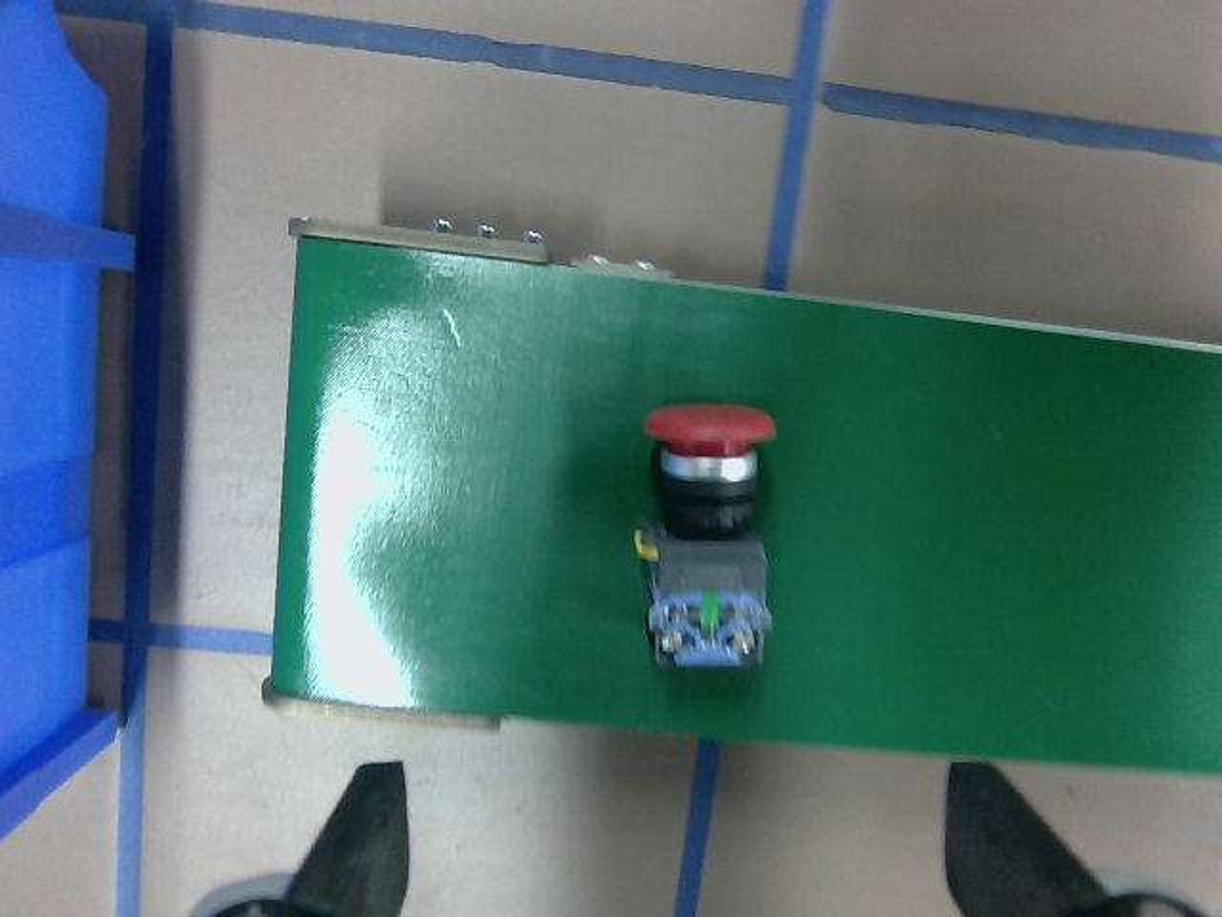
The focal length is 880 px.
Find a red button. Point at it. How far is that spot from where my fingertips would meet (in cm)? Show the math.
Where the fingertips would meet: at (684, 778), depth ~ 16.0 cm
Red button: at (715, 430), depth ~ 27.9 cm
Ahead = object depth - fingertip depth = 27.9 - 16.0 = 11.9 cm
Right of the fingertips ~ 1.8 cm
Down from the fingertips ~ -6.7 cm
Total distance = sqrt(ahead**2 + right**2 + down**2) = sqrt(11.9**2 + 1.8**2 + (-6.7)**2) = 13.8 cm
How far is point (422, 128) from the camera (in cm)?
34.1
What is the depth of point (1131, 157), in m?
0.354
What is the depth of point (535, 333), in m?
0.287
